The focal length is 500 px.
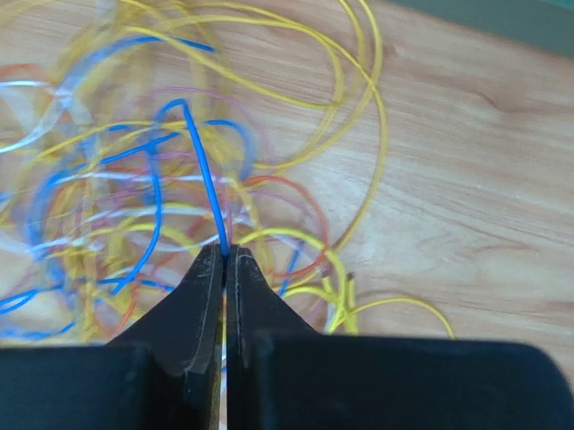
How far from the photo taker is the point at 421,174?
0.806ft

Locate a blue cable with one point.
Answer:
(201, 159)

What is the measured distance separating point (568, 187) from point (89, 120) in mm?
231

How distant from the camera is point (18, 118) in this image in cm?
22.7

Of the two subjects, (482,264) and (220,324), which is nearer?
(220,324)

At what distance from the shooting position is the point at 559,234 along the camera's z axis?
255 mm

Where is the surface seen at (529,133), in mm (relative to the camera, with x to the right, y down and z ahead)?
(112, -38, 246)

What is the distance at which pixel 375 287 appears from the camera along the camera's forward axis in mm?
254

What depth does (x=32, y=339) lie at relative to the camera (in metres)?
0.247

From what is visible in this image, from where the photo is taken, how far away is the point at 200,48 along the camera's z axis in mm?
228

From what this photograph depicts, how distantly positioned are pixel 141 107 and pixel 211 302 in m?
0.160

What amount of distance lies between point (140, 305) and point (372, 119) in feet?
0.478

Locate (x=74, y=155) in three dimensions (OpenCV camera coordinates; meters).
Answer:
(-0.104, -0.029, 0.231)

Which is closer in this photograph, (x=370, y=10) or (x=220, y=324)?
(x=220, y=324)

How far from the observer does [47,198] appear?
23.3 cm

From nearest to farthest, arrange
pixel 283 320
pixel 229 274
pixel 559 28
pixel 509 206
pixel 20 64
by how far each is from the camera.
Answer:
pixel 283 320 < pixel 229 274 < pixel 559 28 < pixel 20 64 < pixel 509 206

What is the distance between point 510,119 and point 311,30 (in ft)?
0.334

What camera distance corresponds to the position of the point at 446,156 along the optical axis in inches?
9.65
